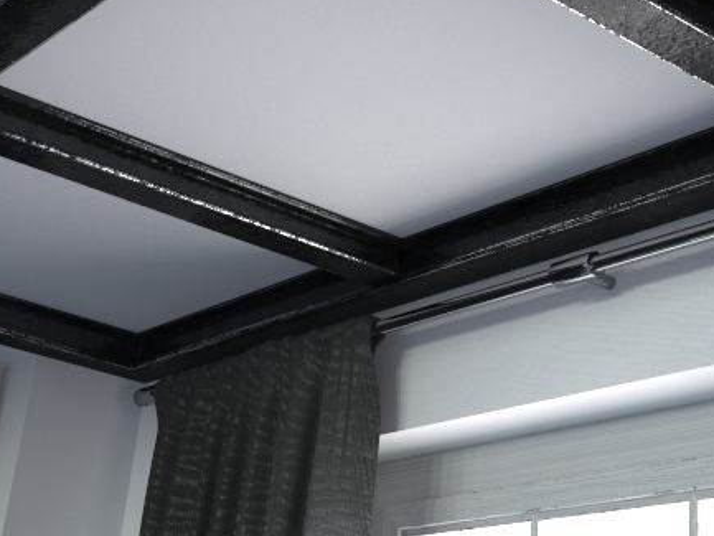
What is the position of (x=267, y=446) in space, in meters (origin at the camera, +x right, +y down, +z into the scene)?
(-0.15, 0.30, 2.53)

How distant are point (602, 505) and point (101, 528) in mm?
1238

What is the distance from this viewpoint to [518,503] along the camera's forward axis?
2.31 meters

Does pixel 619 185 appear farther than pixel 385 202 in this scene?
No

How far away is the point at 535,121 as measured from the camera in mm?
1962

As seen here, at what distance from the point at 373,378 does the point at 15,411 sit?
964 mm

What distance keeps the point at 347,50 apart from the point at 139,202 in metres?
0.52

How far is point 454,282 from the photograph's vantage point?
238cm

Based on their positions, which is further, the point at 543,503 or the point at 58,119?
the point at 543,503

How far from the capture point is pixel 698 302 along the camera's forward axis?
197 centimetres

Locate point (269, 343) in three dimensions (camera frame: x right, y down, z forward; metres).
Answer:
(-0.15, 0.13, 2.63)

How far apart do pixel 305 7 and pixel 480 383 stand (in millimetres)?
780

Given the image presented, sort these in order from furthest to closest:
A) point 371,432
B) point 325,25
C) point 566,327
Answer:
point 371,432, point 566,327, point 325,25

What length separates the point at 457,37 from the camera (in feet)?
5.80

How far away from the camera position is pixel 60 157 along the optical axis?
2.08 metres

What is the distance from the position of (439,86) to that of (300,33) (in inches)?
8.2

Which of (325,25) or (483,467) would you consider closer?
(325,25)

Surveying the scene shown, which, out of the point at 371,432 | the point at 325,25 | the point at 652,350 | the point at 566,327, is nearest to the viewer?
the point at 325,25

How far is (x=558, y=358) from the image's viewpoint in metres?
2.16

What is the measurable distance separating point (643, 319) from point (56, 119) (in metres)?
0.88

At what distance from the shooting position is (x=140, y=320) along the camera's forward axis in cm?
300

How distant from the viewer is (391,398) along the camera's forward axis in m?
2.46

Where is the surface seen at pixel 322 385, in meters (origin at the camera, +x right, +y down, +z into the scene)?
(-0.06, 0.19, 2.48)
